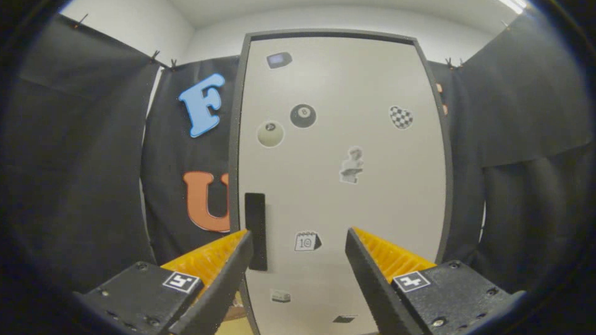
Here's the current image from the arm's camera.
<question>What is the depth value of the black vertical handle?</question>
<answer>27.9 centimetres</answer>
